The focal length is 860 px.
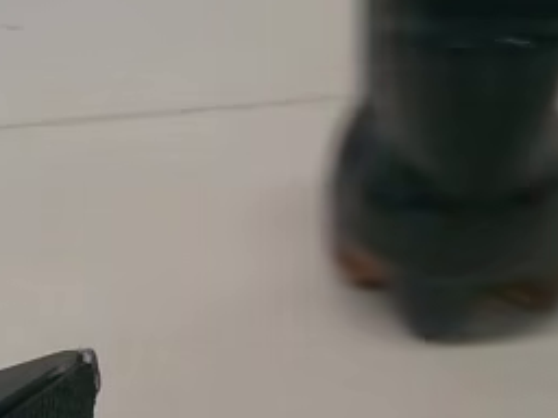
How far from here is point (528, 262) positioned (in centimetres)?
18.0

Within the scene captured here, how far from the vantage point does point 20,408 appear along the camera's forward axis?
3.10 inches

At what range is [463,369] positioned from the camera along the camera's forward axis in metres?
0.181

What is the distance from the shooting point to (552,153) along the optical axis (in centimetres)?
17.9

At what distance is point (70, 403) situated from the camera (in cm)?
9.3

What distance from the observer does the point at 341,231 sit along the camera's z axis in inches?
7.77

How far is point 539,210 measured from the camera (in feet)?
0.583

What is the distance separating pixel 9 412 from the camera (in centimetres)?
7.7
